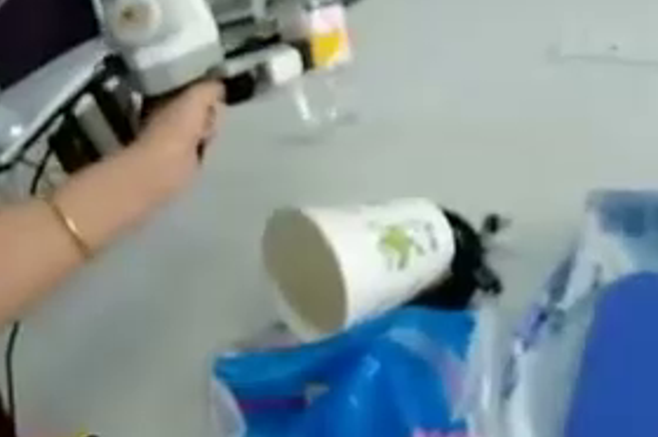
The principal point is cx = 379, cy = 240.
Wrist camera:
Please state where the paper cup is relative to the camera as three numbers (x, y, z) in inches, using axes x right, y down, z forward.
(-0.7, 0.7, 8.4)
